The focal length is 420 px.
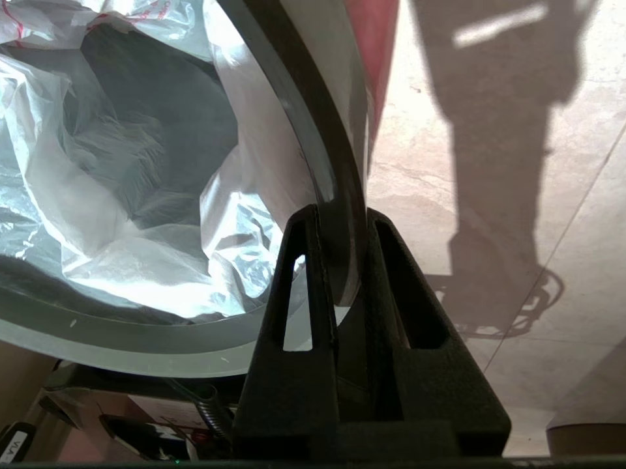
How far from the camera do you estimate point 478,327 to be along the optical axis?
72.1cm

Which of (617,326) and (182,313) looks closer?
(182,313)

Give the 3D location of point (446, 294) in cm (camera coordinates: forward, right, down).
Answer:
(64.9, 20.5, 9.2)

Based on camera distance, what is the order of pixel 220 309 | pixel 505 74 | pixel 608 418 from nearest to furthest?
pixel 220 309 < pixel 505 74 < pixel 608 418

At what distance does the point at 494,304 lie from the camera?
660 millimetres

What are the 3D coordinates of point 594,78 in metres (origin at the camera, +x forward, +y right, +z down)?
(0.358, 0.239, -0.133)

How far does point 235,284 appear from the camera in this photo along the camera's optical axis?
180mm

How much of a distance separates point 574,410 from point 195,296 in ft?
3.379

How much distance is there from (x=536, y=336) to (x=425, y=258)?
29.5 cm

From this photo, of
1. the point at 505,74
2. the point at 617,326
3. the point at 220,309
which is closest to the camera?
the point at 220,309

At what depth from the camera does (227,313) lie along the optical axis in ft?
0.635

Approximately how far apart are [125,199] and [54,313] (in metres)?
0.076

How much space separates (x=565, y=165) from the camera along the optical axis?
43.4 cm

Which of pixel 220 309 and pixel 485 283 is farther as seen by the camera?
pixel 485 283

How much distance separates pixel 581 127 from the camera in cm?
39.6

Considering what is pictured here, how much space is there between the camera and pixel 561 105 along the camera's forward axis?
382mm

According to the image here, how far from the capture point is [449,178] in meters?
0.468

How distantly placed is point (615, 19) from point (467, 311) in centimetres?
46.5

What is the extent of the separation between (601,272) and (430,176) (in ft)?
0.972

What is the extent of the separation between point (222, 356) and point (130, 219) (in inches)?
3.05

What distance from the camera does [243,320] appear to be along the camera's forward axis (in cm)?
19.1

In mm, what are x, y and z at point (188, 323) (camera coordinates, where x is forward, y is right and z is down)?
(202, -61, 43)

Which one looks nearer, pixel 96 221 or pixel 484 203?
pixel 96 221
